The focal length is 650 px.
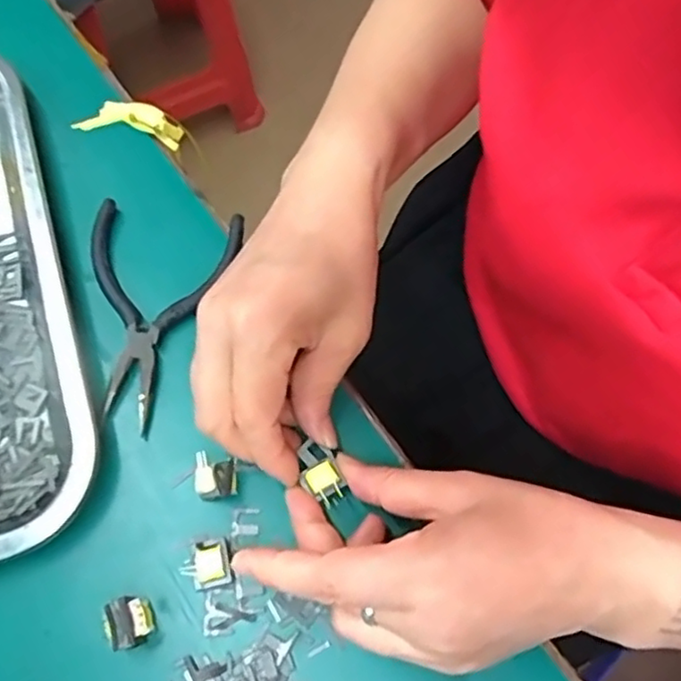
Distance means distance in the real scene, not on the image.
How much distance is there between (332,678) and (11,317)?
0.744 feet

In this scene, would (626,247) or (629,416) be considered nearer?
(626,247)

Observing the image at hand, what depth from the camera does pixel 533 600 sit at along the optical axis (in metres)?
0.23

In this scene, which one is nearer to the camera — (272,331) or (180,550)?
(272,331)

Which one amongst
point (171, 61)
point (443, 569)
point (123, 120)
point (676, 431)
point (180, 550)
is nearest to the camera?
point (443, 569)

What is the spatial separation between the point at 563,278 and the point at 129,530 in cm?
21.8

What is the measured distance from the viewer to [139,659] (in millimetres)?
272

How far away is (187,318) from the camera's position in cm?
32.6

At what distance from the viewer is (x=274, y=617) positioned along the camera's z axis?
0.28m

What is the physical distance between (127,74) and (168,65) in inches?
4.08

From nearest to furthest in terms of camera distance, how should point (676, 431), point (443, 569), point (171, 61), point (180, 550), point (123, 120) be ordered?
point (443, 569) < point (676, 431) < point (180, 550) < point (123, 120) < point (171, 61)

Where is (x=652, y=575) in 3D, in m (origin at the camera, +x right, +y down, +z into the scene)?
(0.117, 0.088, 0.244)

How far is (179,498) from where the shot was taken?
11.76 inches

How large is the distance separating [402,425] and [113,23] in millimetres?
1089

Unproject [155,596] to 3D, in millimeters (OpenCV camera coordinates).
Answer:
(-80, 111, 282)

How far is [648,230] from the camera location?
0.22m

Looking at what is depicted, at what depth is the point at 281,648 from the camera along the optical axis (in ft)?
0.90

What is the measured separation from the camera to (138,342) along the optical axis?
1.046ft

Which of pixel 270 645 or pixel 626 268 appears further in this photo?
pixel 270 645

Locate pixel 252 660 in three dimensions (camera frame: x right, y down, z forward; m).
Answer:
(-0.037, 0.134, 0.272)

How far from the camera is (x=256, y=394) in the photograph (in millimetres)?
254

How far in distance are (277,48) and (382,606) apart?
5.907 ft

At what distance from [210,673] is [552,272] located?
21.7cm
